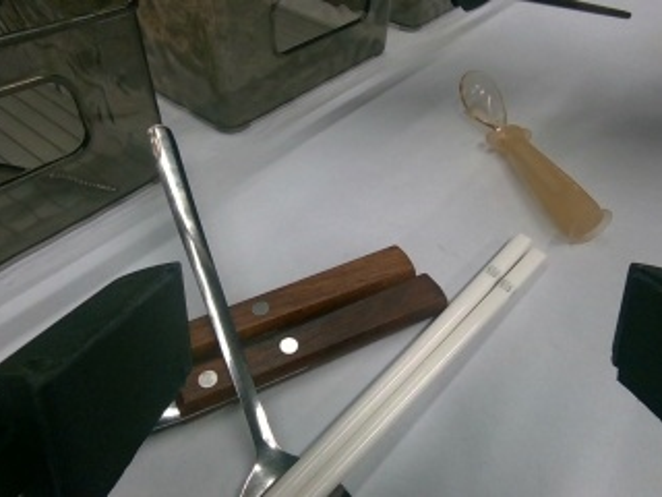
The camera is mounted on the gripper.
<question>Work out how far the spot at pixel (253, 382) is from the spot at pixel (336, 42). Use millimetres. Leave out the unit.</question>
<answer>211</answer>
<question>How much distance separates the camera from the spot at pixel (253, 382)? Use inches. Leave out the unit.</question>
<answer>5.5</answer>
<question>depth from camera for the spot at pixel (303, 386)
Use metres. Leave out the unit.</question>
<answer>0.146</answer>
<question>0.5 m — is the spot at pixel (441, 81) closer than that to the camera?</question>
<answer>yes</answer>
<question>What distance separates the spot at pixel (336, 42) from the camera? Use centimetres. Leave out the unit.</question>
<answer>26.8</answer>
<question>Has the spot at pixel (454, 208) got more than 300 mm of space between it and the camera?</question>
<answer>no</answer>
